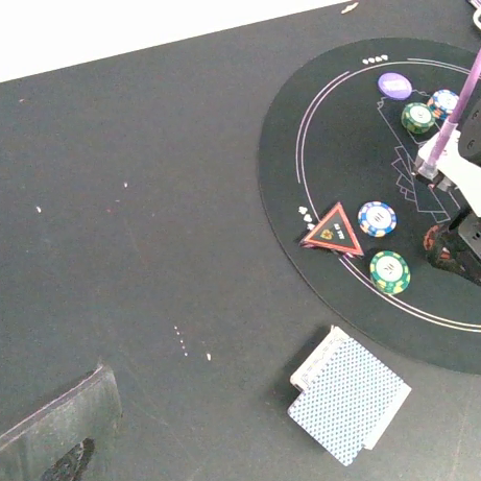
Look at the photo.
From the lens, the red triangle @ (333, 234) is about 0.433 m away.
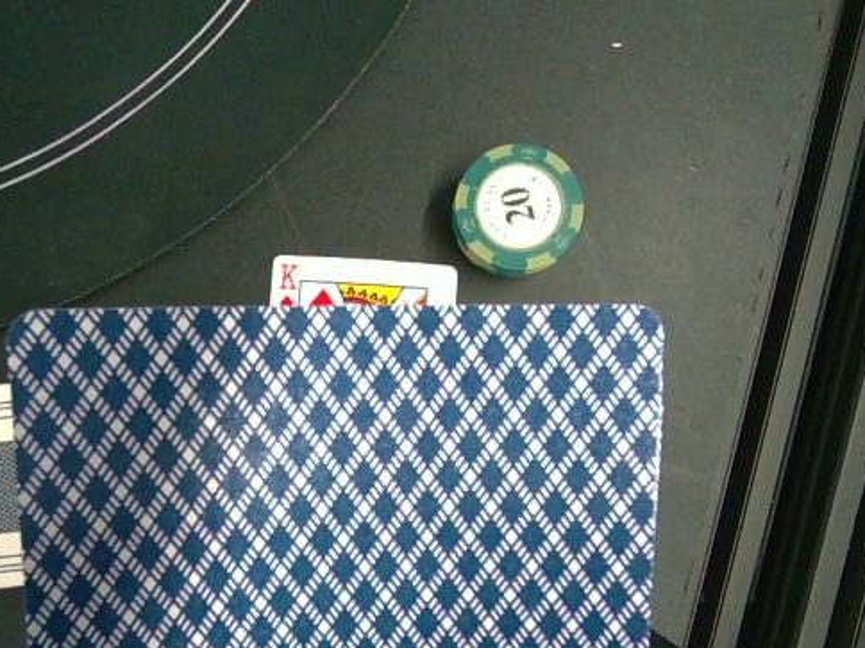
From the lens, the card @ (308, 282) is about 0.235 m away.
